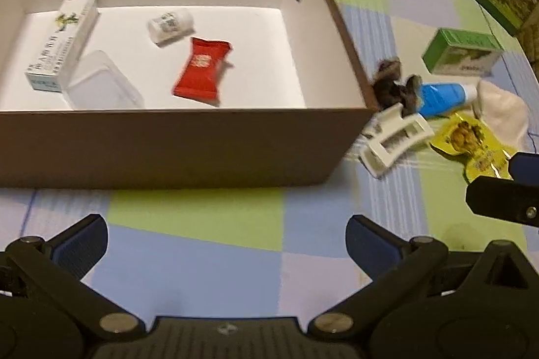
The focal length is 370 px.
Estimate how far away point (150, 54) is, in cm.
38.8
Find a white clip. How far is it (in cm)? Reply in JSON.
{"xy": [389, 135], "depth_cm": 32.9}
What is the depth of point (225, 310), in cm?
25.4
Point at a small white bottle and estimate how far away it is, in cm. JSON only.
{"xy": [174, 24], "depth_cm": 38.5}
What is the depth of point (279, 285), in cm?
26.9
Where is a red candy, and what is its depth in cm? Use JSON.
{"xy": [199, 77], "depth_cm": 35.4}
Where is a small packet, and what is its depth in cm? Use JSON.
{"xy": [463, 135], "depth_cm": 35.3}
